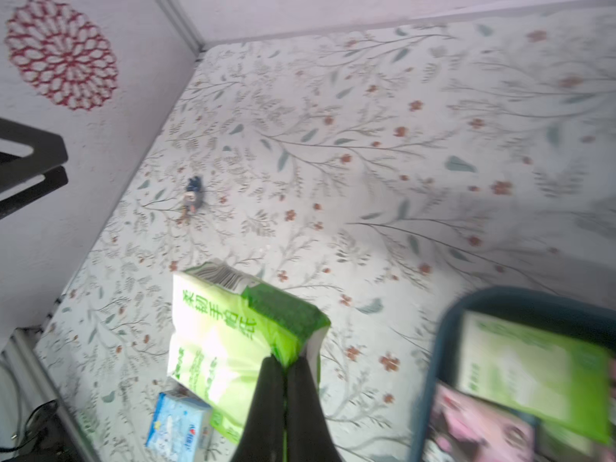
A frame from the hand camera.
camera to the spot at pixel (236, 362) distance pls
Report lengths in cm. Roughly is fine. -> 10 cm or so.
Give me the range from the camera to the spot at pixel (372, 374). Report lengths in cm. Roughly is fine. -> Approximately 26 cm.
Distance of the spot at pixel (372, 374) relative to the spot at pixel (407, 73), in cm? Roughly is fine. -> That's roughly 37 cm.
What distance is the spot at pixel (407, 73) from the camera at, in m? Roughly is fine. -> The depth is 0.38 m.
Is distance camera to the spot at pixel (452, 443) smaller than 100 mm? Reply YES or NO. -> NO.
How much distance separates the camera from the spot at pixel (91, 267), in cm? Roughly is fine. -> It's roughly 47 cm from the lens.
